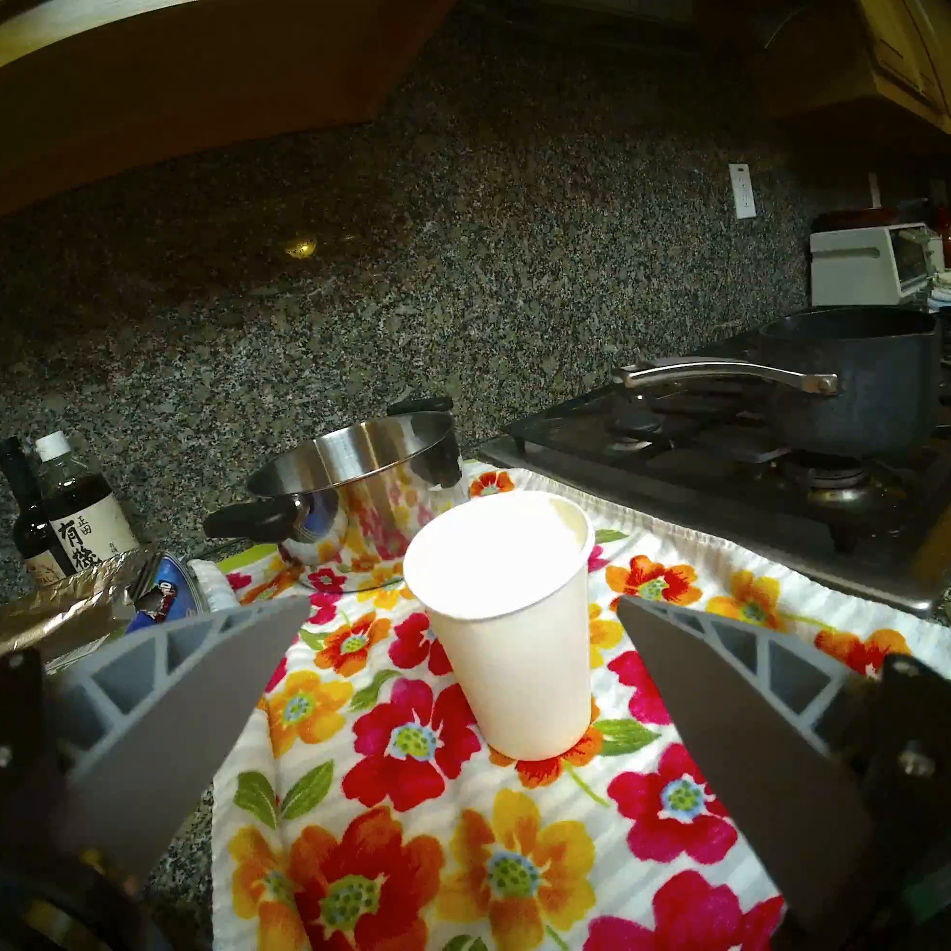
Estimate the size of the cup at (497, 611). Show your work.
Actual span ~ 12.4 cm
Edge pixels: (494, 749), (500, 493)
Span in the image = sqrt((500 - 494)**2 + (749 - 493)**2) = 256 px
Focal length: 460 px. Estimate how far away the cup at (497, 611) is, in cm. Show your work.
Distance from the camera = focal length * actual span / span in the image = 460 * 12.4 / 256 = 22.3 cm
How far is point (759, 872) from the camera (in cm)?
13.6
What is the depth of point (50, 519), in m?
0.397
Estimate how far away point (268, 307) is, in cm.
53.9
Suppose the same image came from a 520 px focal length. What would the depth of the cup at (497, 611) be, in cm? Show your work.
Distance from the camera = focal length * actual span / span in the image = 520 * 12.4 / 256 = 25.2 cm
